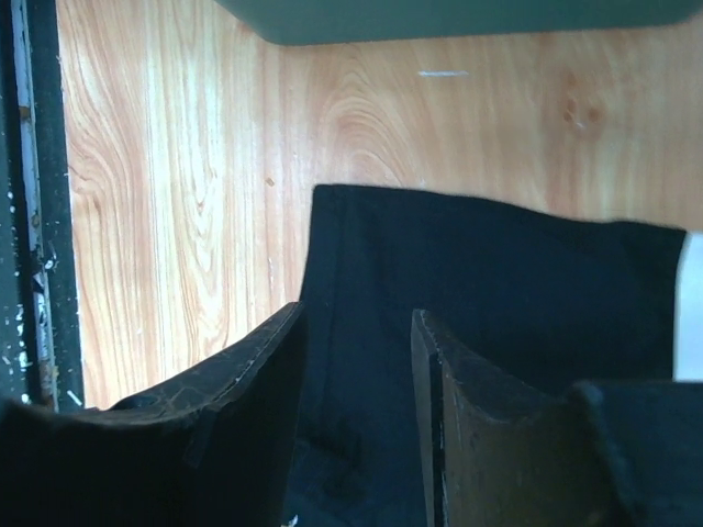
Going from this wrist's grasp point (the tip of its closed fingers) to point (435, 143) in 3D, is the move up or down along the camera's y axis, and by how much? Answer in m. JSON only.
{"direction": "up", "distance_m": 0.076}

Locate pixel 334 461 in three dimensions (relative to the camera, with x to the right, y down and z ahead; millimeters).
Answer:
(-8, 101, 242)

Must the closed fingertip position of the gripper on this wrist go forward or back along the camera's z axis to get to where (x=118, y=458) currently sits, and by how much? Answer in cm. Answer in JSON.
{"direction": "back", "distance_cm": 10.1}

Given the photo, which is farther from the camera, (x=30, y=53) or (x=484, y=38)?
(x=30, y=53)

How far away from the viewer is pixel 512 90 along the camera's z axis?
0.219m

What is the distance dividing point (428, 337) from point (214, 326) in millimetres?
173

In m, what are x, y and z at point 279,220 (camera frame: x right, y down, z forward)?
(-0.037, -0.023, 0.247)

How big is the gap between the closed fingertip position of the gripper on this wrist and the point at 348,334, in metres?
0.092

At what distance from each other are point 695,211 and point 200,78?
253mm

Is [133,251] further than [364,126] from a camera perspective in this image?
Yes

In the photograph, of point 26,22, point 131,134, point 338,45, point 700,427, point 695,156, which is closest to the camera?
point 700,427

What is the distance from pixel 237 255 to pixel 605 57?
0.668 feet

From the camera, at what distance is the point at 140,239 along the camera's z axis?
0.871 ft

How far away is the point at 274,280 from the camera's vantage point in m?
0.249

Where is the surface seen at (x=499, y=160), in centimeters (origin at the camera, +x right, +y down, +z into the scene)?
(7.1, -4.9, 22.1)

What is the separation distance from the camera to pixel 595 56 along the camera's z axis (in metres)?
0.210

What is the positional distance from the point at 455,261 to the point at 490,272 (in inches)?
0.69

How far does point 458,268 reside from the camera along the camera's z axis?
226mm

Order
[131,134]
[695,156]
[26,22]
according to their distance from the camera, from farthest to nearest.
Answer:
[26,22], [131,134], [695,156]

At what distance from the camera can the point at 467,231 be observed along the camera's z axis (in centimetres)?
22.5

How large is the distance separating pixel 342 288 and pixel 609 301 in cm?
12.7

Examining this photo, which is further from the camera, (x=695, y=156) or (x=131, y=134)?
(x=131, y=134)

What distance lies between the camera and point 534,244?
218 millimetres

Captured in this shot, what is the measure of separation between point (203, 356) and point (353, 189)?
0.121 meters

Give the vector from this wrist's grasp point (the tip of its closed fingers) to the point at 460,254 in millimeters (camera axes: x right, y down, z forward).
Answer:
(51, -22, 76)

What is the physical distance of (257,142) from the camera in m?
0.248

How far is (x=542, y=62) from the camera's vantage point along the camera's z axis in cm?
21.5
